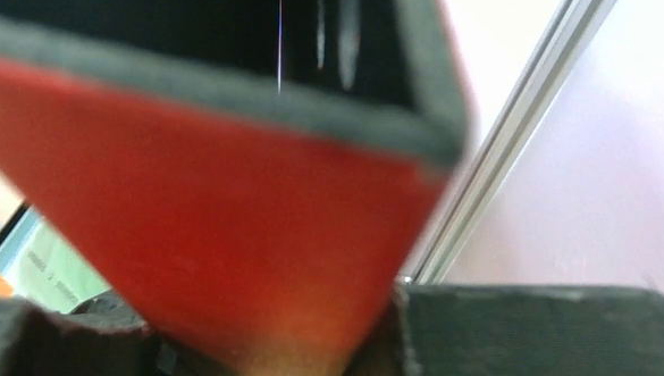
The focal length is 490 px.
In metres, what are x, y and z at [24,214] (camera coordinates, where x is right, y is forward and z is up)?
(-0.253, 0.381, -0.022)

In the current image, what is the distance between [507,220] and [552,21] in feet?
0.72

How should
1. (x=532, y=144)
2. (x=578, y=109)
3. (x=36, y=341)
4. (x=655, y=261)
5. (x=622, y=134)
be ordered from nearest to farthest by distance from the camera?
(x=36, y=341) → (x=655, y=261) → (x=622, y=134) → (x=578, y=109) → (x=532, y=144)

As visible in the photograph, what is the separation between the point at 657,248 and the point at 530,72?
0.713 feet

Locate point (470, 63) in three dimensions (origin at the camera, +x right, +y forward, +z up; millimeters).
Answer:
(143, 512, 131)

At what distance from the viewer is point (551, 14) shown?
18.54 inches

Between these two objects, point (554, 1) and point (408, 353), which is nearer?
point (408, 353)

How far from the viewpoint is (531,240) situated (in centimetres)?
51.6

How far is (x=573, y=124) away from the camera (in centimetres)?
46.4

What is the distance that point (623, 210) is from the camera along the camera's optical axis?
394mm

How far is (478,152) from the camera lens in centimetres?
59.9

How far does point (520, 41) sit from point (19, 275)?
0.50 metres

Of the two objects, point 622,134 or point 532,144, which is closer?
point 622,134

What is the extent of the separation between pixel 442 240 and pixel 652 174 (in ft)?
1.15

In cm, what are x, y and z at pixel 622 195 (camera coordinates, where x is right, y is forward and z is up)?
(22.5, 39.7, -0.5)

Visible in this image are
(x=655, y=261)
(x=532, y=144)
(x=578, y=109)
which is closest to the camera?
(x=655, y=261)

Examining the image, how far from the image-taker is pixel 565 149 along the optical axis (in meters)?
0.47

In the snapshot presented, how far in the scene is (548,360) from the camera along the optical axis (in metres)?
0.03

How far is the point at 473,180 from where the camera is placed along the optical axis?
61.6cm

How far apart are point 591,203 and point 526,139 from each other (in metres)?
0.13

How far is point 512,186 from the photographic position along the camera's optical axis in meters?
0.56

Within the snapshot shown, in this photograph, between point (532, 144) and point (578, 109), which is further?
point (532, 144)

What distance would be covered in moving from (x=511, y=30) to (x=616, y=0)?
90 mm
